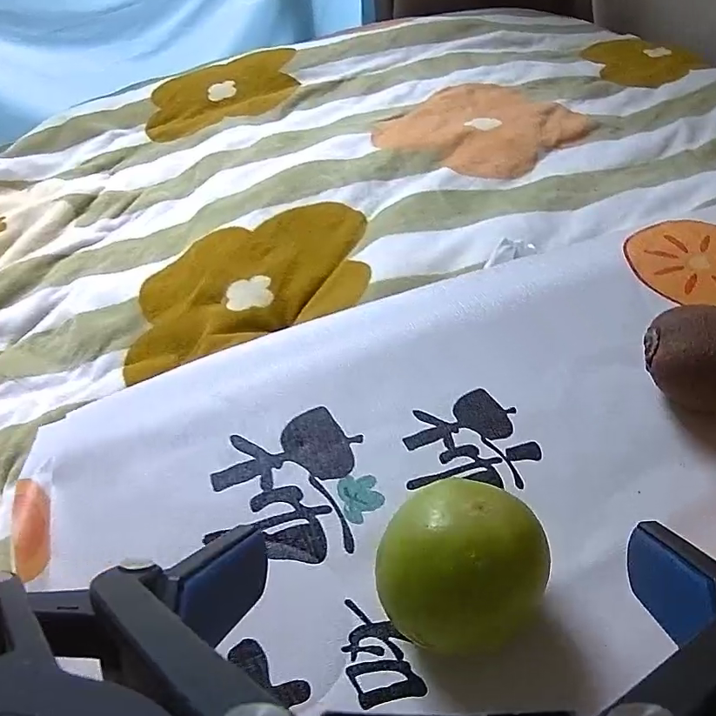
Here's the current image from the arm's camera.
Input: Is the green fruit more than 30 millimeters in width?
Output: yes
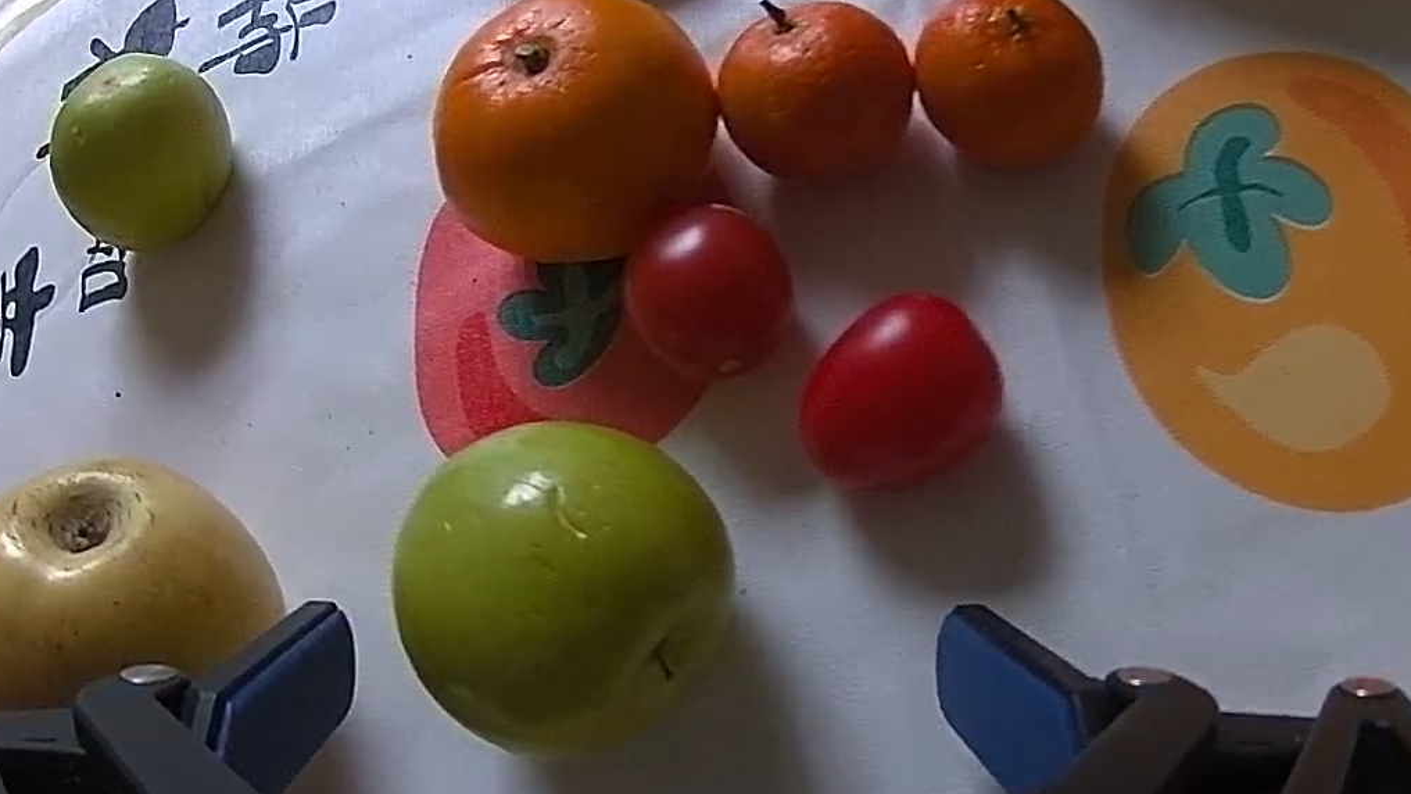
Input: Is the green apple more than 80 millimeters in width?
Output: no
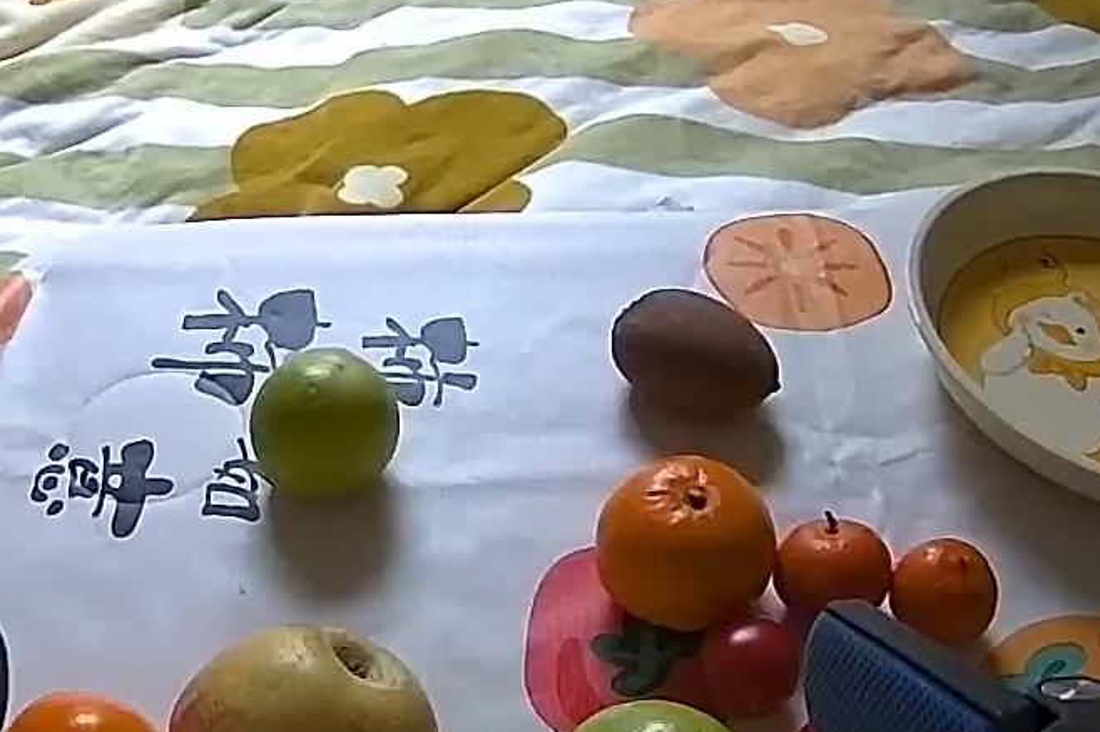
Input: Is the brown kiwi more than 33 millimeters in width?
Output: yes
